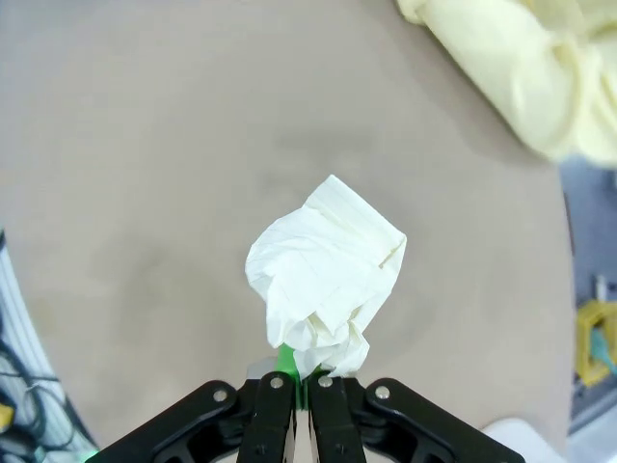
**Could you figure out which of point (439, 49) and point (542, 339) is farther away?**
Point (542, 339)

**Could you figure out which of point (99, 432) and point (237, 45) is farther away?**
Point (99, 432)

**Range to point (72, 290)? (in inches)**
11.8 inches

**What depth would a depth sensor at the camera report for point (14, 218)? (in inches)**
11.3 inches

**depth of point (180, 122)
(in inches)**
11.1 inches

